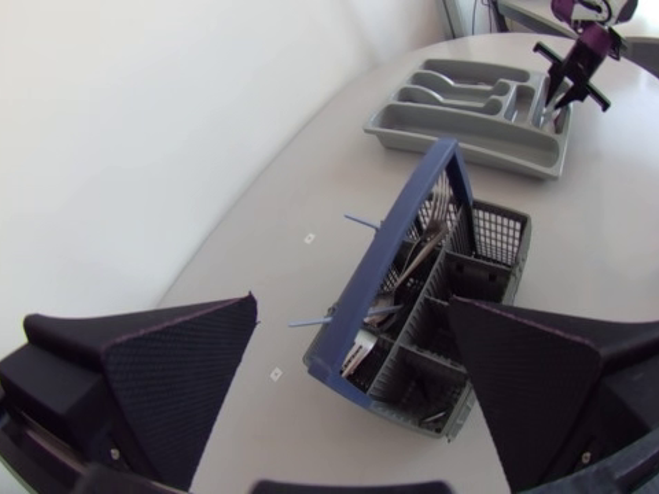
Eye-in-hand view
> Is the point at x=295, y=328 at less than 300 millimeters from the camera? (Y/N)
N.
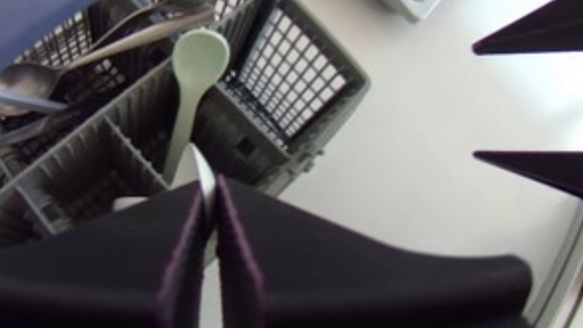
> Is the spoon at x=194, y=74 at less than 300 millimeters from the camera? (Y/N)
Y.
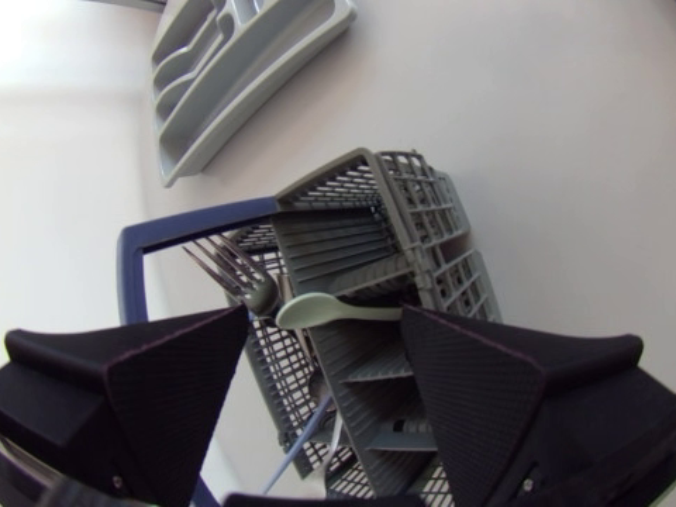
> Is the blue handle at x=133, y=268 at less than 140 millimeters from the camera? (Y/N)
Y.
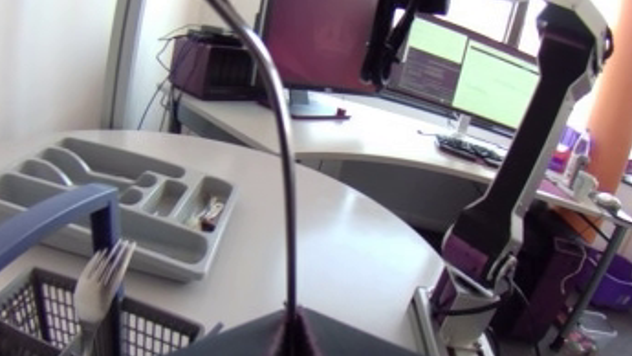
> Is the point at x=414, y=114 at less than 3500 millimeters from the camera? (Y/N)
Y.
